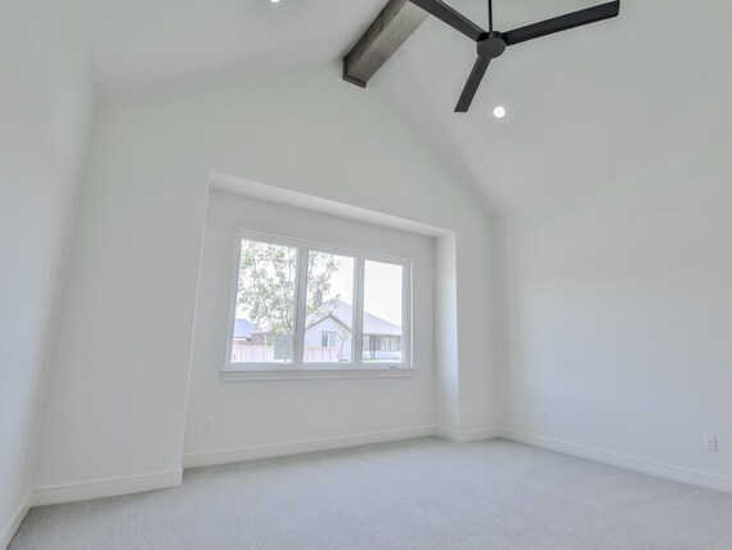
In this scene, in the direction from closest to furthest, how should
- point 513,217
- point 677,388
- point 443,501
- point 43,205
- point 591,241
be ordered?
point 43,205
point 443,501
point 677,388
point 591,241
point 513,217

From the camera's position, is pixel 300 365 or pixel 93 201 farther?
pixel 300 365

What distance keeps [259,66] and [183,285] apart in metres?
2.08

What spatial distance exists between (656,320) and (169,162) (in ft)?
14.6

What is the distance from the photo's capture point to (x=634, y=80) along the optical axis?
10.5 ft

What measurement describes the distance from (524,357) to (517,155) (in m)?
2.35

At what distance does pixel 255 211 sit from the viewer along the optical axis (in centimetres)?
398

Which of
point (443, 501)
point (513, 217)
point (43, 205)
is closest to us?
point (43, 205)

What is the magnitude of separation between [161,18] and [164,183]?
116 cm

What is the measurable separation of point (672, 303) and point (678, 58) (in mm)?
1990

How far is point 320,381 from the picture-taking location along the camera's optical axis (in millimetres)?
4102

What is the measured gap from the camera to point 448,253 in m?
4.96

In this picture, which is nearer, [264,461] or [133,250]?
[133,250]

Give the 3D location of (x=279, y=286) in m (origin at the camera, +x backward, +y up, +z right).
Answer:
(-4.07, -0.12, -0.91)

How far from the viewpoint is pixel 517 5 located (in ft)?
10.6

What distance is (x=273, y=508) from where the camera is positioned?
2.54 meters

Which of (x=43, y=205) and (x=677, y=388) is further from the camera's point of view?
(x=677, y=388)

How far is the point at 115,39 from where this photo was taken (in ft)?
8.00

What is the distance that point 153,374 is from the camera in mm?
2891

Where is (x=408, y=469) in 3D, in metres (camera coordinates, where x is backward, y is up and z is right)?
(-3.38, -1.70, 0.37)

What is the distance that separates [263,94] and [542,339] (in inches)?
157

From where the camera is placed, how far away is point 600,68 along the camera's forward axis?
326 centimetres

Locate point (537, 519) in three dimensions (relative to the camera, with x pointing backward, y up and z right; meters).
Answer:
(-2.42, -1.54, 1.08)
